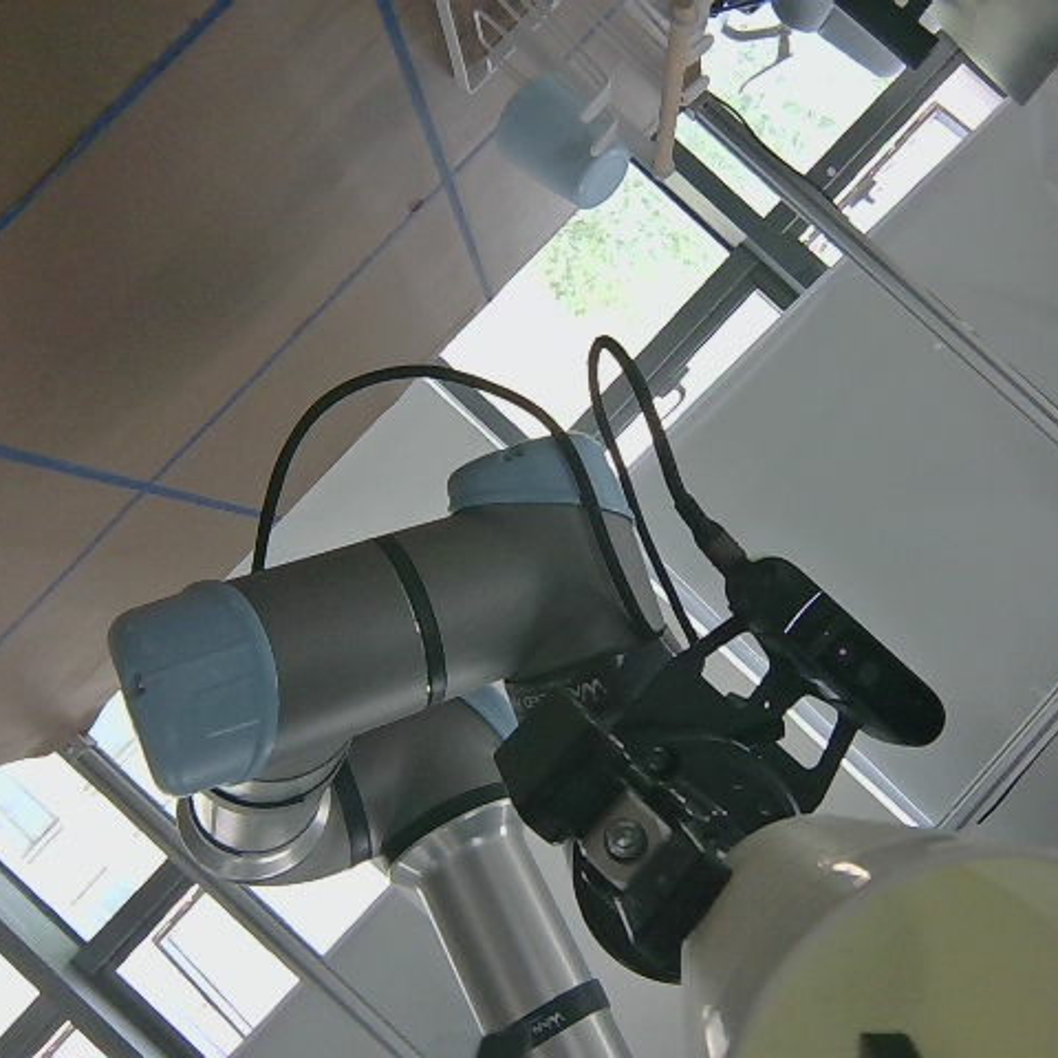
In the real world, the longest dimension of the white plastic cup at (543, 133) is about 0.101m.
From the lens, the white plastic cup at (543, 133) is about 0.755m away.
